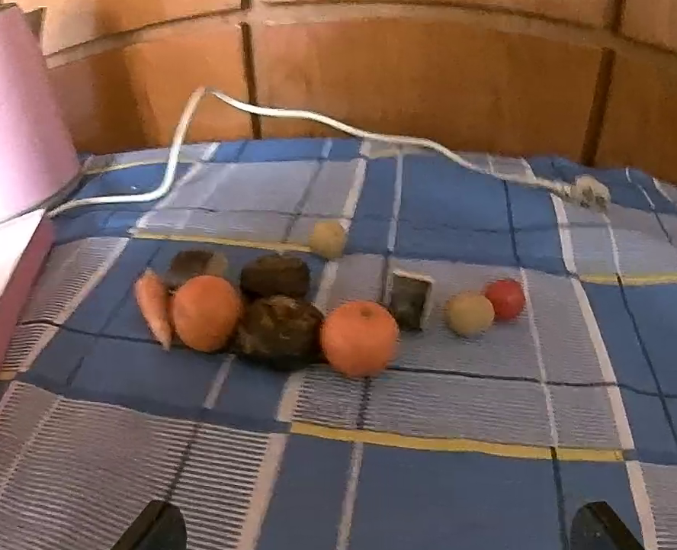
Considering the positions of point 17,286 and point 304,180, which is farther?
point 304,180

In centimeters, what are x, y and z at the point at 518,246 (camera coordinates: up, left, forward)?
(2.5, -13.5, 33.9)

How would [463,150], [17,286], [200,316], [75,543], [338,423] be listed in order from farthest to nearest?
[463,150] > [17,286] > [200,316] > [338,423] > [75,543]

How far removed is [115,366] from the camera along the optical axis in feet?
0.814

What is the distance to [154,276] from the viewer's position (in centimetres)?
28.7

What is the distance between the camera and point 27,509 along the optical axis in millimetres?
166

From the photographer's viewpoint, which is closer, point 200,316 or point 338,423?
point 338,423

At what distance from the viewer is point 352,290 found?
0.984 feet

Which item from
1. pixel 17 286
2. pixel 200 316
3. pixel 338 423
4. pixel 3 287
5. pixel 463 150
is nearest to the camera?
pixel 338 423

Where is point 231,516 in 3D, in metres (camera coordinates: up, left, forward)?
(-0.097, 0.046, 0.171)

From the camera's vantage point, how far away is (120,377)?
0.791ft

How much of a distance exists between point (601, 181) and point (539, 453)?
0.377 metres

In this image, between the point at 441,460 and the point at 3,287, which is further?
the point at 3,287

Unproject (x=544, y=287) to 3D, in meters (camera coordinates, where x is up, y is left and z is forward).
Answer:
(-0.005, -0.139, 0.298)

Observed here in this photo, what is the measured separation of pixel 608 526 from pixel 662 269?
0.286 m

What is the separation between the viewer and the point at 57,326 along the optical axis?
275mm

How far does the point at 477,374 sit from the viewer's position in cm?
23.7

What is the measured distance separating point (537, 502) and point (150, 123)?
58.0 cm

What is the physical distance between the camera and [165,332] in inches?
10.22

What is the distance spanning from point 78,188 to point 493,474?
503mm

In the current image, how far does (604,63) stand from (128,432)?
1.797ft

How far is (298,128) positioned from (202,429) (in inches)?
15.52

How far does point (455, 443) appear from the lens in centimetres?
20.1
